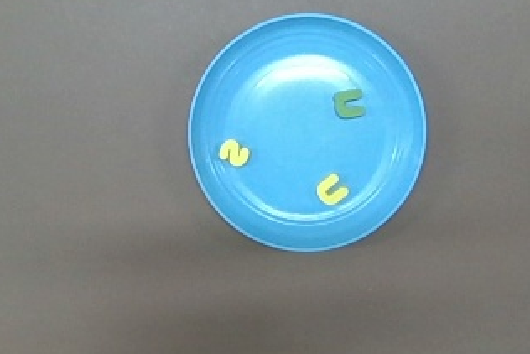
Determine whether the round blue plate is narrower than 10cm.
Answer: no
